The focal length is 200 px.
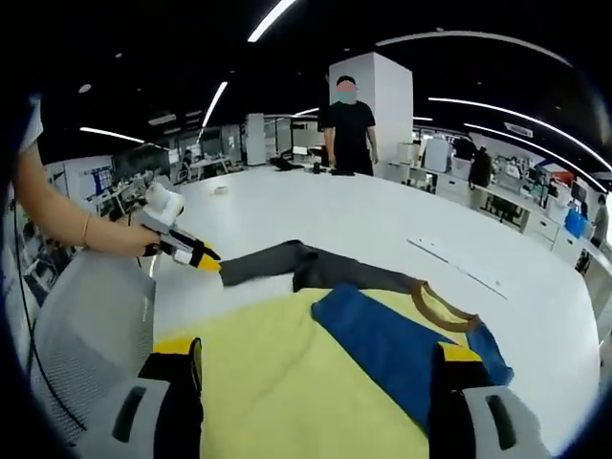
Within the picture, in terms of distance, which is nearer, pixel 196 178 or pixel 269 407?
pixel 269 407

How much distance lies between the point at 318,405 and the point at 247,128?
20.531 ft

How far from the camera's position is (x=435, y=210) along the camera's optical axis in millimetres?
696

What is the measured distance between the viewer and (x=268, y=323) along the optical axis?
0.867ft

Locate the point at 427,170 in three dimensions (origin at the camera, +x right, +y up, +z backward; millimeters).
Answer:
(1338, 918, -1984)

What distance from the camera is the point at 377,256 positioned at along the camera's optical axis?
0.416 m

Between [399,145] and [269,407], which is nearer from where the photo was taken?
[269,407]

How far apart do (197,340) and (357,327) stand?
0.211m

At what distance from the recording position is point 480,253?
41.4cm

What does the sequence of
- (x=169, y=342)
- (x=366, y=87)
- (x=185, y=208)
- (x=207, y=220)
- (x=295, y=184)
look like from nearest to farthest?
1. (x=169, y=342)
2. (x=207, y=220)
3. (x=185, y=208)
4. (x=295, y=184)
5. (x=366, y=87)

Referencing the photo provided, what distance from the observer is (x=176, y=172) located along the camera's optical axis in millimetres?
4706

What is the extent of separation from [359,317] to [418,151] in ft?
8.730

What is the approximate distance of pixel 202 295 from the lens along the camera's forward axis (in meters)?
0.312

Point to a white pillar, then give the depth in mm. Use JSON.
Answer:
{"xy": [386, 92], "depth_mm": 2119}

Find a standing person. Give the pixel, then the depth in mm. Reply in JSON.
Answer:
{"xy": [348, 124], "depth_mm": 1417}

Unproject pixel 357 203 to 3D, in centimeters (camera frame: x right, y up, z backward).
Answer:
(16.1, 17.0, -73.1)

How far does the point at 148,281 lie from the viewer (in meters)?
0.329

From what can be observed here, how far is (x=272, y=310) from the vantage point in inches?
11.24

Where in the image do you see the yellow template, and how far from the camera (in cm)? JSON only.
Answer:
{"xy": [287, 382], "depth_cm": 18.8}

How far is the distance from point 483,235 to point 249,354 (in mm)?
739
